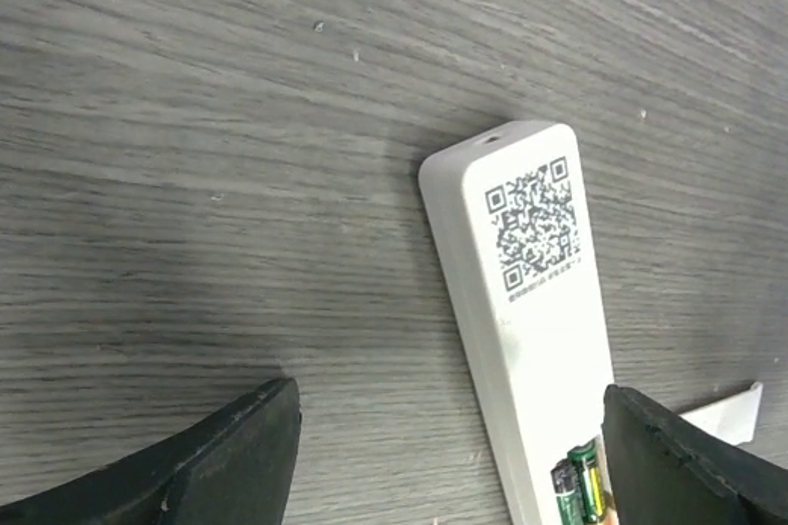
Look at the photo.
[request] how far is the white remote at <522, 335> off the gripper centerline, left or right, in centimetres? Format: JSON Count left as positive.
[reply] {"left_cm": -1.9}
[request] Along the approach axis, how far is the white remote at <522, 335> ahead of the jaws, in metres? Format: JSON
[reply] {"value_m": 0.020}
